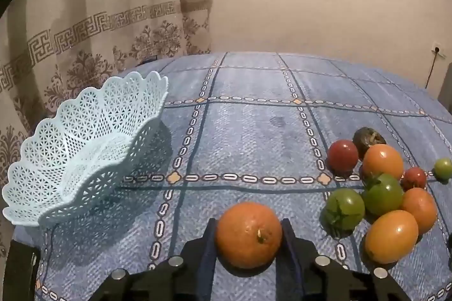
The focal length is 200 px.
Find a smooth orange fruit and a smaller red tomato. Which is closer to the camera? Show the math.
Smooth orange fruit: at (248, 230), depth ~ 9.7 cm
Smaller red tomato: at (342, 152), depth ~ 15.2 cm
Comparison: 9.7 < 15.2
Closer to the camera: smooth orange fruit
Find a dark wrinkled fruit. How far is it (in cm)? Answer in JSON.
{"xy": [365, 136], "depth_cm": 17.1}
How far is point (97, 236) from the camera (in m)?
0.117
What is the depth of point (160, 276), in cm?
6.5
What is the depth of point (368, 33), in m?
0.749
